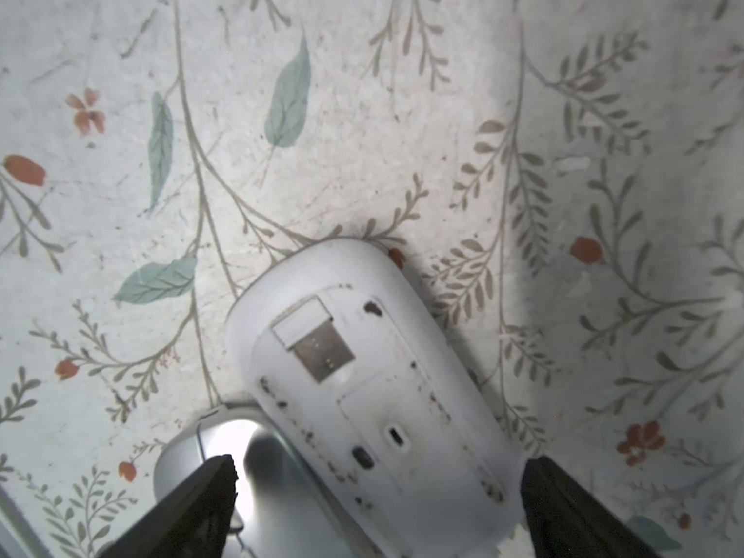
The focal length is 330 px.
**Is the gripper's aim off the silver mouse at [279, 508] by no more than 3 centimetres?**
no

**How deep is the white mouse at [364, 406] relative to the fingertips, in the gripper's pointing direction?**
Counting only the direction the gripper points, the white mouse at [364, 406] is ahead of the jaw tips by 0.006 metres.

